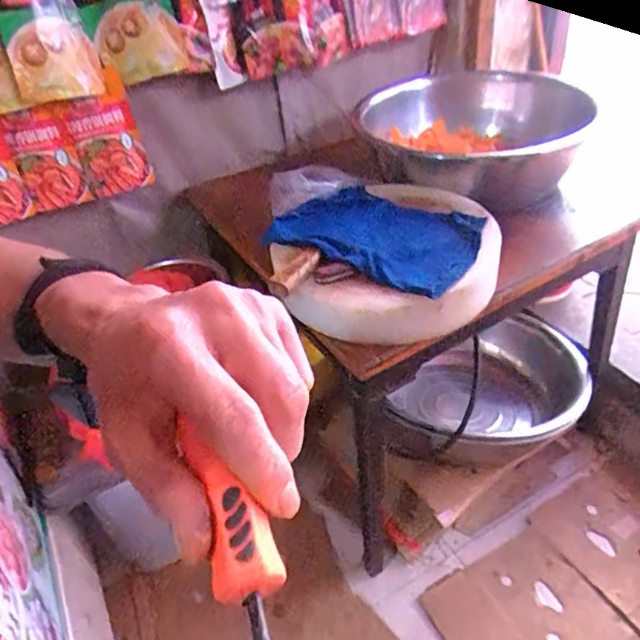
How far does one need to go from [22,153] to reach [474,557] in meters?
1.396

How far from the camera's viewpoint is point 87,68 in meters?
1.169

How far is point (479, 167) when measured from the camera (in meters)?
1.259

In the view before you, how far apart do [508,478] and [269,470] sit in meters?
1.381

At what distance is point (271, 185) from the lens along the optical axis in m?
1.308

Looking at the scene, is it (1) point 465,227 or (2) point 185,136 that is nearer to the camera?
(1) point 465,227

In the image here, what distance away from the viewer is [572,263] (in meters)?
1.038

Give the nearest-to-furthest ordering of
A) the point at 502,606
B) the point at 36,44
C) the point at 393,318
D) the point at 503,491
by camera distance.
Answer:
the point at 393,318
the point at 36,44
the point at 502,606
the point at 503,491

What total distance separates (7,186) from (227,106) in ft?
1.761

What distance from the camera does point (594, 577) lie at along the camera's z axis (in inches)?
49.12

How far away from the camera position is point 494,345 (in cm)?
159.4

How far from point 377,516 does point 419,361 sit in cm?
59.7

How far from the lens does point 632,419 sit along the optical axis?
1422 millimetres

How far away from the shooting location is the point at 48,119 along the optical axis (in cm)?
119.1

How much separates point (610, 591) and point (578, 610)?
0.309 ft

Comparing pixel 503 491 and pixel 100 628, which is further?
pixel 503 491

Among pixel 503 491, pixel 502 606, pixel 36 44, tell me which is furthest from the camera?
pixel 503 491

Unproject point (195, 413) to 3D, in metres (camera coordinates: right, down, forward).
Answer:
(-0.047, 0.035, 0.204)

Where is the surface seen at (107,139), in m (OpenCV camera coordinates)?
(-0.487, -0.414, 1.249)

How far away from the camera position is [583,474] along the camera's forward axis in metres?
1.491

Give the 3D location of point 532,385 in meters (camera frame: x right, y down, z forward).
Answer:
(0.631, 0.195, 1.618)

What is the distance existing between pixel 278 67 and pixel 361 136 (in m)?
0.275

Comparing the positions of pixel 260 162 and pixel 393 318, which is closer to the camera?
pixel 393 318
